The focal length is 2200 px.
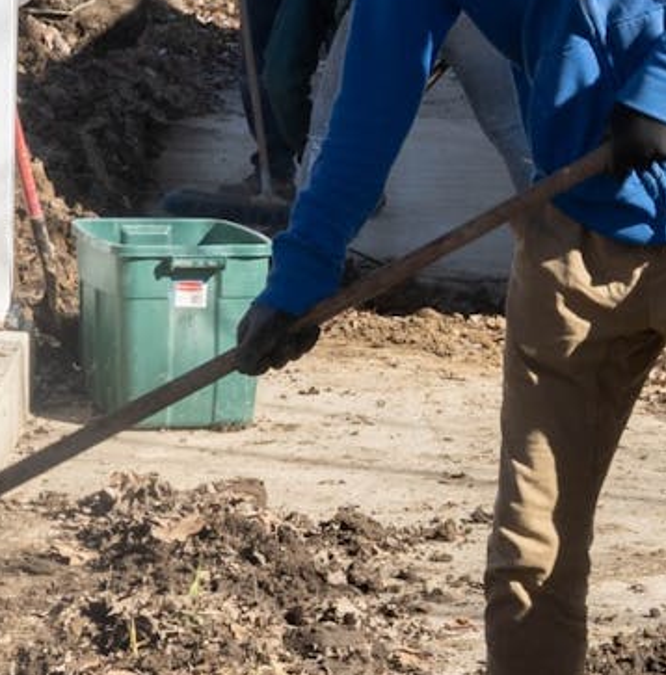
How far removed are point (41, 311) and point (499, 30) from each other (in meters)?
4.11

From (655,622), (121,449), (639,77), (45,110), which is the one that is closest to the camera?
(639,77)

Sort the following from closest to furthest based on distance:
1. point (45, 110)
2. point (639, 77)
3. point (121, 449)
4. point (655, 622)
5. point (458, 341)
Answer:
point (639, 77), point (655, 622), point (121, 449), point (458, 341), point (45, 110)

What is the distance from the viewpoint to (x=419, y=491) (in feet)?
20.1

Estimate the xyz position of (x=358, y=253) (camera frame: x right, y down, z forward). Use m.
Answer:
(0.09, -0.31, 8.14)

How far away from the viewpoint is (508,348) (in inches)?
140

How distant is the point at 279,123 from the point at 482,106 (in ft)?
4.98

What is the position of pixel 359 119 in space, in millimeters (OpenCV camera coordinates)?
(44, -355, 3590)

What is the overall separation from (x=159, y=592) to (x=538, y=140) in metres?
2.08

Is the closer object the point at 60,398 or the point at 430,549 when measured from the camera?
the point at 430,549

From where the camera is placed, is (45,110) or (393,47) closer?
(393,47)

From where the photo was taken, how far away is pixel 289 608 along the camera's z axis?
200 inches

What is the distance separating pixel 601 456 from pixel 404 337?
4.20m

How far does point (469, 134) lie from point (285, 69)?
8.67 ft

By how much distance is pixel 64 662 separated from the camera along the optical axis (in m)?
4.78

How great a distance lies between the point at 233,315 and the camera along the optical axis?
21.5ft

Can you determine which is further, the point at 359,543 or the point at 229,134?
the point at 229,134

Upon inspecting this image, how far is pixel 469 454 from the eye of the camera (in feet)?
21.3

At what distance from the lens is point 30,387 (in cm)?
688

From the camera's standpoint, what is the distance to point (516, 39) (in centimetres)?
349

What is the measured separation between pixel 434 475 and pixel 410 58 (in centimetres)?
289

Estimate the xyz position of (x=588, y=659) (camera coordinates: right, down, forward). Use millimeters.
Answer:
(541, 682, 4750)

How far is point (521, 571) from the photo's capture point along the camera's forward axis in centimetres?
358
